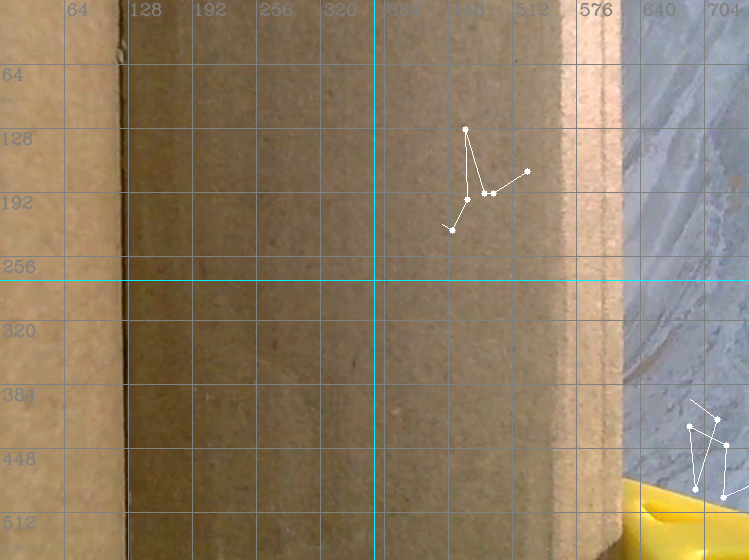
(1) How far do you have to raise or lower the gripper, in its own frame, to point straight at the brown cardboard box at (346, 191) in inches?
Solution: up 2.0
